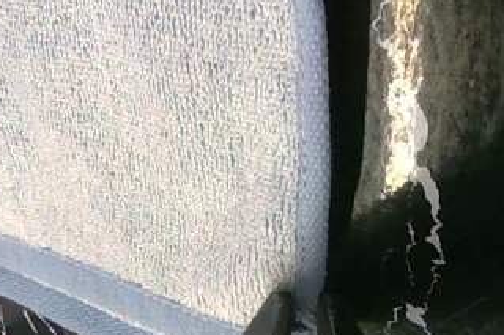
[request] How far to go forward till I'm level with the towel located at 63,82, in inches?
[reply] 1.9
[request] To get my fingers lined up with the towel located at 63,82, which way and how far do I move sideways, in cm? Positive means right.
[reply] -6.1
